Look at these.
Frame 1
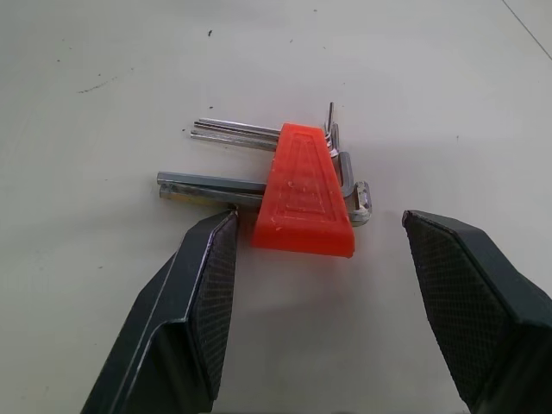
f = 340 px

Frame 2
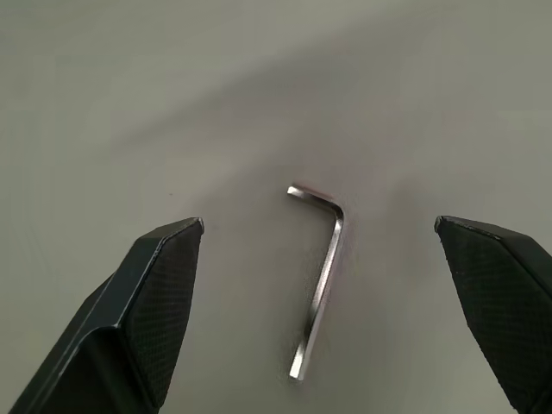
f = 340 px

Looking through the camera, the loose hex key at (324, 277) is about 13 centimeters away.
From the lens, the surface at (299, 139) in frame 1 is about 12 centimeters away.
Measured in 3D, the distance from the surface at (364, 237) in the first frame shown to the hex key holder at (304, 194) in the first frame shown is 3 centimeters.
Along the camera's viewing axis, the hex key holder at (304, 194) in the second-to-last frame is 10 centimeters out.
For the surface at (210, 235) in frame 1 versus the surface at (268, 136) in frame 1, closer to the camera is the surface at (210, 235) in frame 1.
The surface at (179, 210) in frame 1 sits 11 centimeters from the camera.
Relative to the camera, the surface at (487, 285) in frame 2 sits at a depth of 8 centimeters.
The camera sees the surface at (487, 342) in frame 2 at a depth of 8 centimeters.
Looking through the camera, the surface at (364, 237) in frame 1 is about 12 centimeters away.
